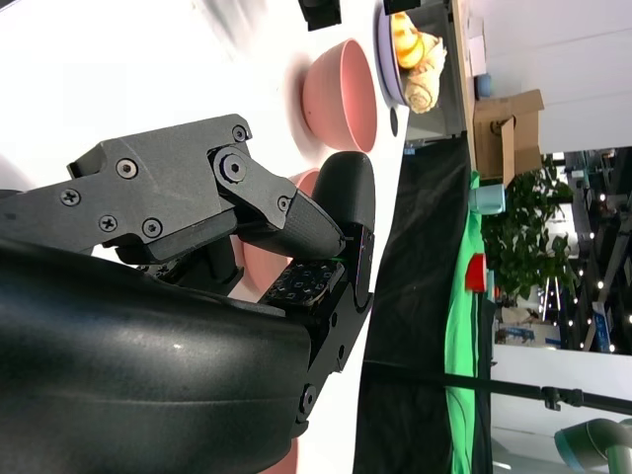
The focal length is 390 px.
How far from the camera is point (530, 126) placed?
1674mm

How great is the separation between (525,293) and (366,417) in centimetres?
255.4

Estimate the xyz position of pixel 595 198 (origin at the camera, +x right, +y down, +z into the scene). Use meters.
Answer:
(2.783, -0.410, 3.864)

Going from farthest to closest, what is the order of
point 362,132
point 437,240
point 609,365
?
point 609,365 → point 437,240 → point 362,132

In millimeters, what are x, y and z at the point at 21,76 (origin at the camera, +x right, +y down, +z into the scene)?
(-131, -72, 169)

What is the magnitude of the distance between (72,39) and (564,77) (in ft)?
6.404

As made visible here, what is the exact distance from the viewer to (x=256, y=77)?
0.339m

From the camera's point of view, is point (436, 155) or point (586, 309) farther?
point (586, 309)

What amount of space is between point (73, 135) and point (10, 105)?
2.8cm

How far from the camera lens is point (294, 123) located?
15.90 inches

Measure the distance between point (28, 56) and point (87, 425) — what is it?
0.613ft

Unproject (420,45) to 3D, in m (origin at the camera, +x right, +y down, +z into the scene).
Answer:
(0.169, -0.323, 0.644)

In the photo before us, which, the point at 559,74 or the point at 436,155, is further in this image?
the point at 559,74

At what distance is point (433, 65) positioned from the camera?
0.664 meters

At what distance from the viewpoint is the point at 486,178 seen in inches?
69.32

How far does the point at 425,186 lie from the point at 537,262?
2.316 meters

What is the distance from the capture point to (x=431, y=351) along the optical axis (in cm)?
89.4

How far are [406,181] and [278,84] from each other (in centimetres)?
65.4

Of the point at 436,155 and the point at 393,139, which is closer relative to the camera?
the point at 393,139

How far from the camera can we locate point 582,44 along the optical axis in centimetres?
154.1

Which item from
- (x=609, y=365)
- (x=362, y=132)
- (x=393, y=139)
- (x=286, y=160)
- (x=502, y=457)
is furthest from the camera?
(x=502, y=457)

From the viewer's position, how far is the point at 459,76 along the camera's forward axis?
1.395 m

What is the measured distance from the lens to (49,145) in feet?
0.587
